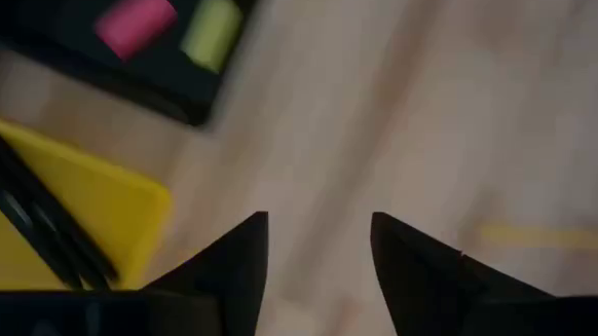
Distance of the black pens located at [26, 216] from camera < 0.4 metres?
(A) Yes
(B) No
A
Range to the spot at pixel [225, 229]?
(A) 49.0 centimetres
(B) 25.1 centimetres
B
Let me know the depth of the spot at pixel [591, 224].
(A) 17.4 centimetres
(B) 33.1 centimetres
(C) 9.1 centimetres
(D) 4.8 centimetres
B
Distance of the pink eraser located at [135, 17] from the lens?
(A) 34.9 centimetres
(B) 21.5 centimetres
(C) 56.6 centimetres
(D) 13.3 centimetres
B
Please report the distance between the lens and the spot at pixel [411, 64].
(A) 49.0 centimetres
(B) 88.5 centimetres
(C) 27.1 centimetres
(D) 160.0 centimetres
C
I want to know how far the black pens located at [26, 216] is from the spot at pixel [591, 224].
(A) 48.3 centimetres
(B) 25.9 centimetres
A
